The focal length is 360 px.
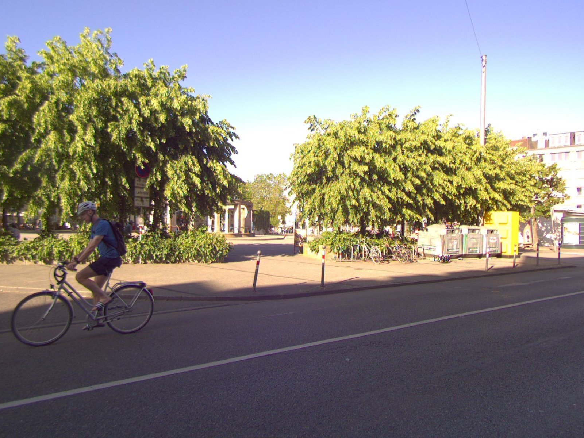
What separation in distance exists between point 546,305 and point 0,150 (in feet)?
50.6

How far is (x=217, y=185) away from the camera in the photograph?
1407 centimetres

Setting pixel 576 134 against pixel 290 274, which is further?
pixel 576 134

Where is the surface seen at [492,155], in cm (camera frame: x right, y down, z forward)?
(1064, -326, 1973)

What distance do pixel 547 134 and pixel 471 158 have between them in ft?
216

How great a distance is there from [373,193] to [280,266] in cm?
591

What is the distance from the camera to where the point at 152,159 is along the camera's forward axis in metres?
13.0

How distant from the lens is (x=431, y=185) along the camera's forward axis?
1795 cm

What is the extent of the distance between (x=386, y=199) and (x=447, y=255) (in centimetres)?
401

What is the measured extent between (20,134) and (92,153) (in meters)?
2.45

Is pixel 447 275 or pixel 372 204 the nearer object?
pixel 447 275

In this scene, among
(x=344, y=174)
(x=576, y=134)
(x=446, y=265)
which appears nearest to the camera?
(x=446, y=265)

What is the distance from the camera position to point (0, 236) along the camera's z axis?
11.8 m

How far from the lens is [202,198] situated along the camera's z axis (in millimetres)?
14242

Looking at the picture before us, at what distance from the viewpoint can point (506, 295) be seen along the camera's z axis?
832 cm

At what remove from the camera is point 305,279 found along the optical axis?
10.2 meters

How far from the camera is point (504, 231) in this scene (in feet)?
66.0

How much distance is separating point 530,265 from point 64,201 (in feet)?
58.6

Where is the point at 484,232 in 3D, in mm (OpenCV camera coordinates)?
(9864, 661, 19043)

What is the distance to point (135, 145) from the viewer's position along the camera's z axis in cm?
1218

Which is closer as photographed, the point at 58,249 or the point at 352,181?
the point at 58,249

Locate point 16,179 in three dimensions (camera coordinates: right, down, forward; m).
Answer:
(-9.21, -1.27, 11.56)

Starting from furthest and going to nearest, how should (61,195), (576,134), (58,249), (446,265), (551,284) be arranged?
(576,134), (446,265), (58,249), (61,195), (551,284)
